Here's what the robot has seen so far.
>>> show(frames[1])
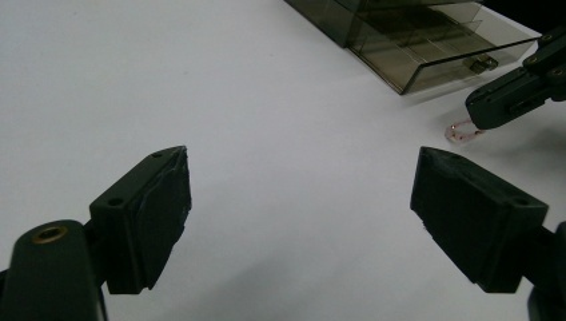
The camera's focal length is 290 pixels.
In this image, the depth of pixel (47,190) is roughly 13.7 cm.
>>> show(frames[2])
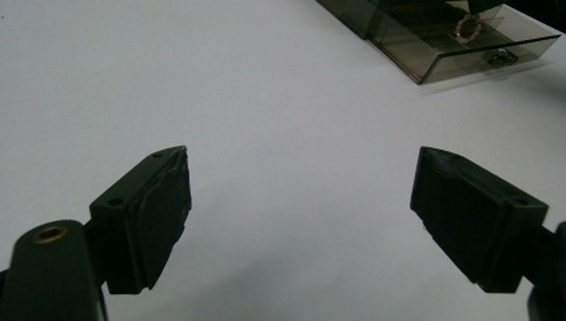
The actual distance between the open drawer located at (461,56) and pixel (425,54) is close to 3.6 cm.
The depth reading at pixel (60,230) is 6.3 cm.
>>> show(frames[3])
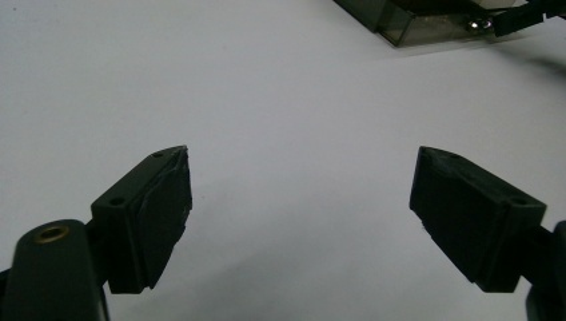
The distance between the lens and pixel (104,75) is 18.6 cm.
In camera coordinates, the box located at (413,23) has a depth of 27.9 cm.
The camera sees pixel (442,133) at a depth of 21.3 cm.
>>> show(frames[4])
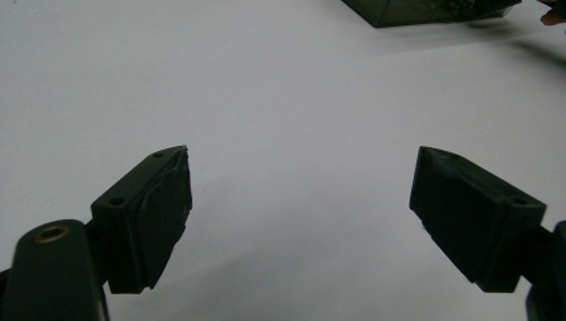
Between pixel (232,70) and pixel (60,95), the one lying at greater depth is pixel (232,70).
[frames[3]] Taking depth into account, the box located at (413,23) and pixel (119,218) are 30.6 cm apart.
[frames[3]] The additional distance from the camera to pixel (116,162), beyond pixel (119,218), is 8.2 cm.
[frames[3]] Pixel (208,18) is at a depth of 25.9 cm.
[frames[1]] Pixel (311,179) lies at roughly 17.4 cm from the camera.
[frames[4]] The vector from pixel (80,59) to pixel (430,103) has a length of 25.3 cm.
